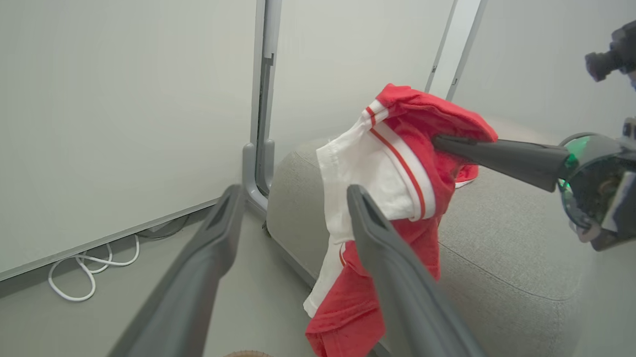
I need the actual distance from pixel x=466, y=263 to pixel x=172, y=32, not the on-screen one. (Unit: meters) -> Roughly 0.671 m
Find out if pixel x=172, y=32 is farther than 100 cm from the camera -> No
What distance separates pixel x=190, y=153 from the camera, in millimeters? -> Roughly 684 mm
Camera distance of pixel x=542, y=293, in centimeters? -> Roughly 32.6 cm
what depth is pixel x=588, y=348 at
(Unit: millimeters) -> Roughly 623 mm
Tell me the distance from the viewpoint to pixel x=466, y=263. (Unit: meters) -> Roughly 0.359 m
